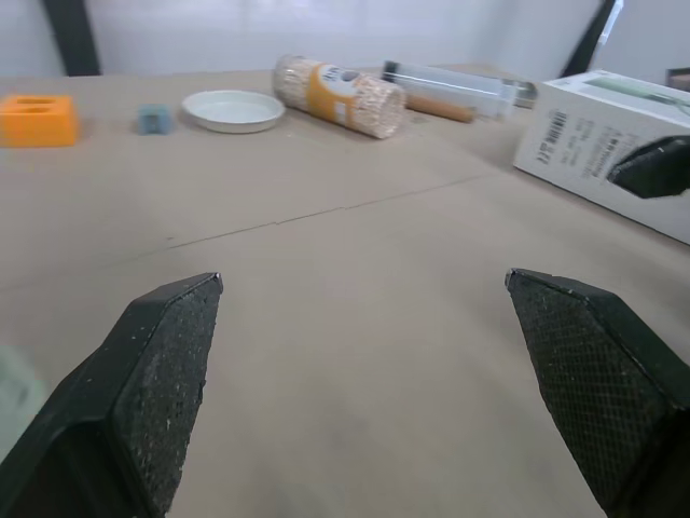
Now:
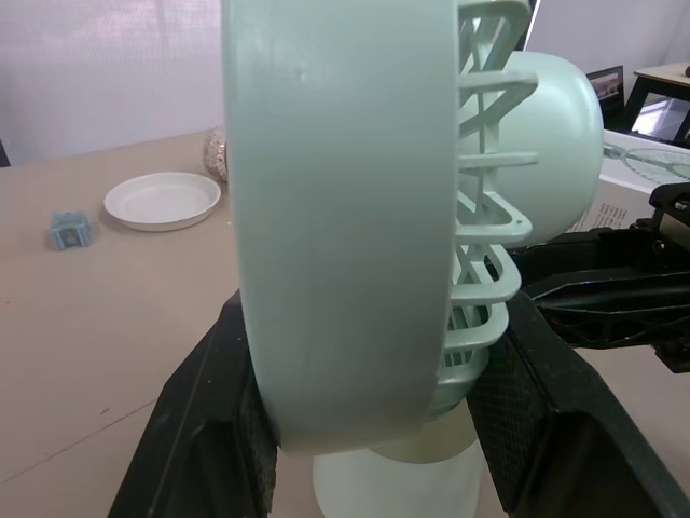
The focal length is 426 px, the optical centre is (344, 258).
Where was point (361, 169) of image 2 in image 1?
out of view
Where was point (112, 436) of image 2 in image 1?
[174, 257]
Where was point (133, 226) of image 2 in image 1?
[205, 124]
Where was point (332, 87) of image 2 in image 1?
out of view
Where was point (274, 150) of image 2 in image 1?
out of view
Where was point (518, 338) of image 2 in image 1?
on the gripper
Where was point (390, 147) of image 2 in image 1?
out of view
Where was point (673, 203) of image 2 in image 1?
moved
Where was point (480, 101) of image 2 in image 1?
out of view
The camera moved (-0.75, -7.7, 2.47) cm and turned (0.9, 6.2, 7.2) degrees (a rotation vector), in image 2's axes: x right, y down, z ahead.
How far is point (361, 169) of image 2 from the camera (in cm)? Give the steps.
Same point in image 1: out of view, so can't triangulate
Depth by eye ≈ 5.2 cm
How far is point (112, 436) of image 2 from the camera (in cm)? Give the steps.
Same point in image 1: (174, 257)
Lens distortion: small
Without the rotation = (174, 257) rotated by (-0.9, -6.2, -7.2) degrees = (120, 289)
Parallax in y = 289 - 436 = -147 px
Pixels from centre = 289 - 258 = 31 px
Depth = (focal length × move down - pixels from centre × move ahead) / parallax = (426 × (-7.7) - 31 × 2.47) / (-147) = (-3280.2 - 76.57) / (-147) = -3356.77 / (-147) = 22.8 cm
